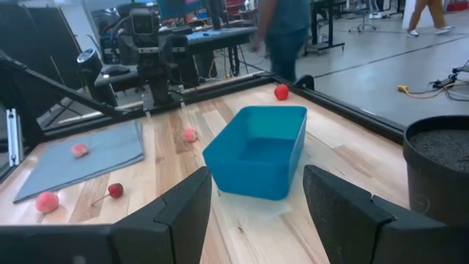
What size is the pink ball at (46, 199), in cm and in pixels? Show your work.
Real size ≈ 3.4 cm
Endpoints: (46, 191), (46, 213)
Apparent size = 213 - 191 = 22 px
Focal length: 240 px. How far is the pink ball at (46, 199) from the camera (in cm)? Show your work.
Distance from the camera = focal length · real size / apparent size = 240 · 3.4 / 22 = 37.1 cm
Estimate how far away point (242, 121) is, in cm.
46.6
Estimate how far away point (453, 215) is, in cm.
22.2
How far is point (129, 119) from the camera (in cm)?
70.6
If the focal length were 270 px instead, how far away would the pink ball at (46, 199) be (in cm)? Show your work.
Distance from the camera = focal length · real size / apparent size = 270 · 3.4 / 22 = 41.7 cm
